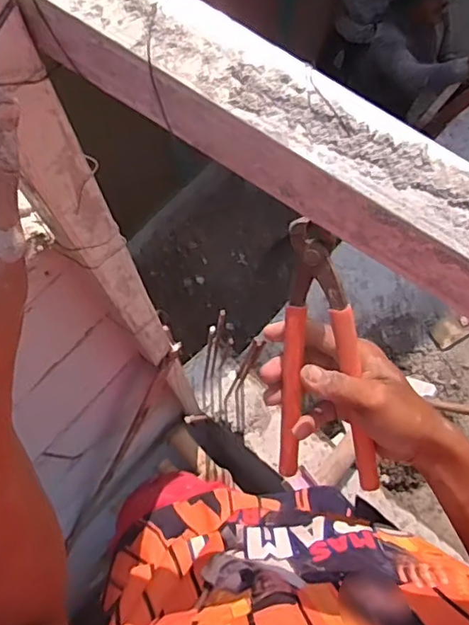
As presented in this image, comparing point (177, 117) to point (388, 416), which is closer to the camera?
point (177, 117)

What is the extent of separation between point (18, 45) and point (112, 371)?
58.9 cm

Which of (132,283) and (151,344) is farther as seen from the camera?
(151,344)

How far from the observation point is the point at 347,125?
0.649 ft

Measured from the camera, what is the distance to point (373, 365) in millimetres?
412

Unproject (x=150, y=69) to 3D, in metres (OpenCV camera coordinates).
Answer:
(-0.031, -0.089, 0.207)

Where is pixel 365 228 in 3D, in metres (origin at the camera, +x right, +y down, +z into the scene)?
(0.049, -0.031, 0.209)

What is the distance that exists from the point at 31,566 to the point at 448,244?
292mm

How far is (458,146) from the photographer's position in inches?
95.55

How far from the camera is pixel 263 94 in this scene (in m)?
0.20

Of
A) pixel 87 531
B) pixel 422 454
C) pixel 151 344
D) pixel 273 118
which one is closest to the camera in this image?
pixel 273 118

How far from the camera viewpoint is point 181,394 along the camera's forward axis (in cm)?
134.3

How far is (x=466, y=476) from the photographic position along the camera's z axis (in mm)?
407

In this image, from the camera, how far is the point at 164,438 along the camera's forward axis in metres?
1.45

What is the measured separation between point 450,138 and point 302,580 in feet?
7.97

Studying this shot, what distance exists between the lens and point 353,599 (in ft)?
1.02

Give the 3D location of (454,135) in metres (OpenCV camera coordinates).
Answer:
(0.961, -0.773, 2.430)

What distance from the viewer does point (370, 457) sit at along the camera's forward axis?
437 mm

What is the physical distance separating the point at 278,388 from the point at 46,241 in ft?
0.69

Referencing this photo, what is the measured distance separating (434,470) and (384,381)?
8.1cm

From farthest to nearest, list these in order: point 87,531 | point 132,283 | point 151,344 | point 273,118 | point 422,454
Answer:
point 87,531, point 151,344, point 132,283, point 422,454, point 273,118

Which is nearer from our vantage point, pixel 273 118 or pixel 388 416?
pixel 273 118

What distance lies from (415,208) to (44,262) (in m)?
0.33
